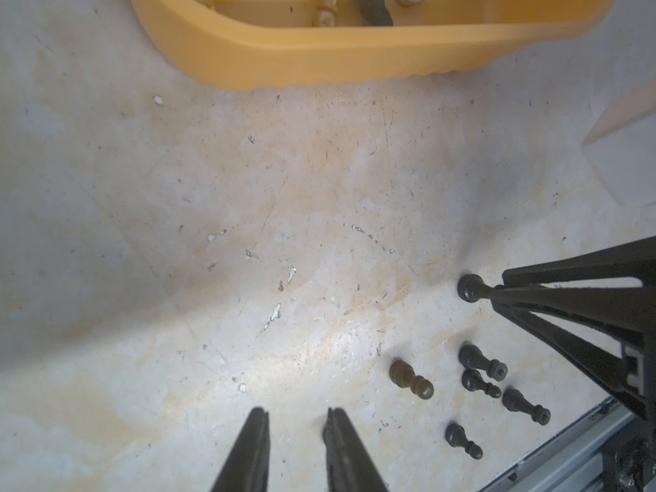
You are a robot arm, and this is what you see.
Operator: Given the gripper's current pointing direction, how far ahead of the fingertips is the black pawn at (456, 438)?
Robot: 7.1 cm.
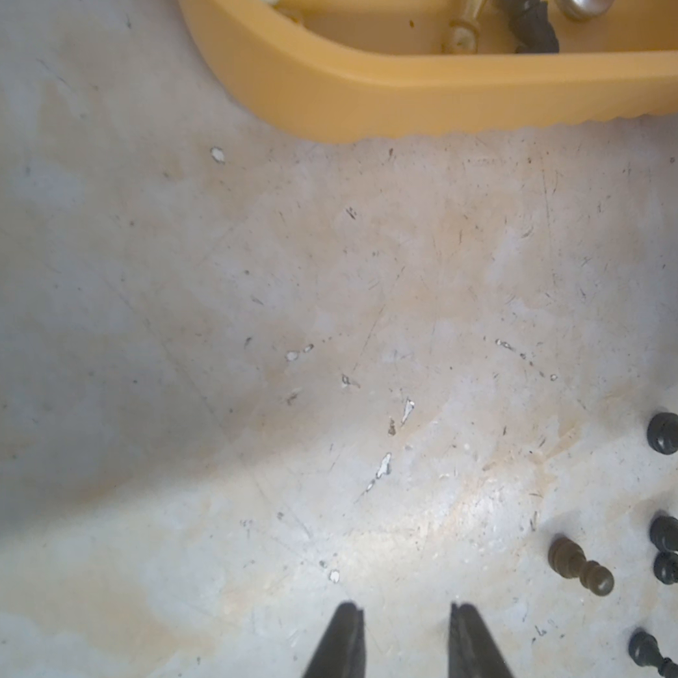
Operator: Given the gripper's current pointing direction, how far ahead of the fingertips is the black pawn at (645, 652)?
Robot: 7.0 cm.
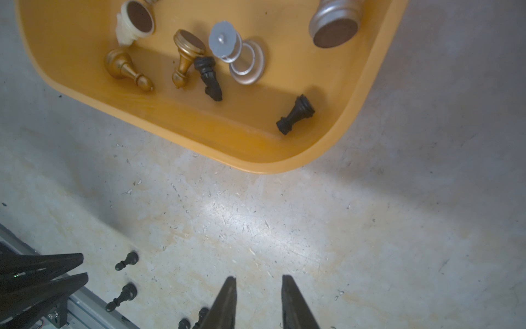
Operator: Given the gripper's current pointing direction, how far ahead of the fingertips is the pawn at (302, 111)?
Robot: 7.2 cm.
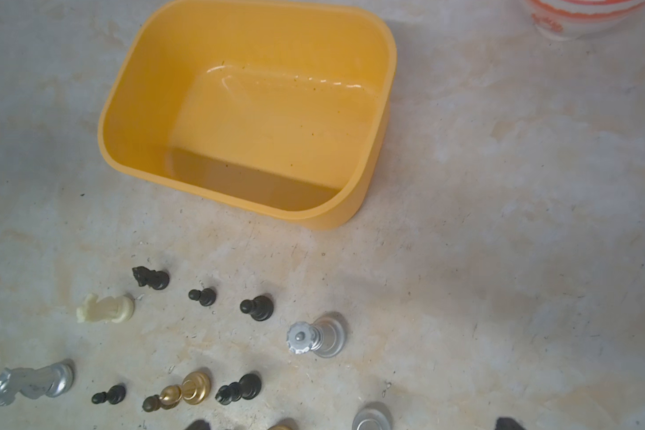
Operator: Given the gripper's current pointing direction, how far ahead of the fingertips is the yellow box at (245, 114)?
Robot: 27.0 cm.
